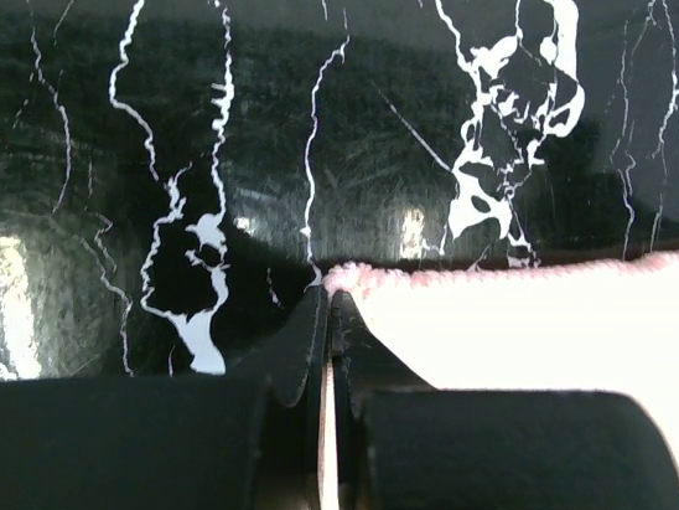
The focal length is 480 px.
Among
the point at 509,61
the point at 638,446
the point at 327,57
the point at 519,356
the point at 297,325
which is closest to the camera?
the point at 638,446

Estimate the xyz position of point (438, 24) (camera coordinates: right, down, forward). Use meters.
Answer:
(0.031, -0.073, 0.150)

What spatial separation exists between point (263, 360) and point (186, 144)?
69mm

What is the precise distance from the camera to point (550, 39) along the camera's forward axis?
167 millimetres

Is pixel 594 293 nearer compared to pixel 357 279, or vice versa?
pixel 357 279

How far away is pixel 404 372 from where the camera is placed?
8.5cm

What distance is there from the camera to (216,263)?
14.0 cm

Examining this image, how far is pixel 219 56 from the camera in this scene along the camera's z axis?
128 millimetres

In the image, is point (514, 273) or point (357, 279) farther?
point (514, 273)

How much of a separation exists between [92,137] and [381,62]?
0.084 metres

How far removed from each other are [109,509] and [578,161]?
0.194 m

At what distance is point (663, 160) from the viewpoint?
7.94 inches

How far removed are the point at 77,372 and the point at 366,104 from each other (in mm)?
113

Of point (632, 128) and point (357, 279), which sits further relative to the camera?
point (632, 128)

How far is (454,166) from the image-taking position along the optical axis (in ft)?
0.535

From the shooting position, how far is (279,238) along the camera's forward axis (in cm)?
14.5

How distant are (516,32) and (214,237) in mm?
121

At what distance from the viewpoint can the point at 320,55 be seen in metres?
0.138

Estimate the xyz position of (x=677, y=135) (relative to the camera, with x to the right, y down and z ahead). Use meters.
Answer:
(0.143, -0.050, 0.201)

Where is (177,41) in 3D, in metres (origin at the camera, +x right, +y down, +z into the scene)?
(-0.042, -0.055, 0.123)

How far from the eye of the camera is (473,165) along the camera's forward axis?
0.166 meters

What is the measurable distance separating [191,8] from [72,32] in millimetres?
29

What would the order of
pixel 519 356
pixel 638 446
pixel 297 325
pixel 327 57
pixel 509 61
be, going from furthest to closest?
pixel 519 356
pixel 509 61
pixel 327 57
pixel 297 325
pixel 638 446
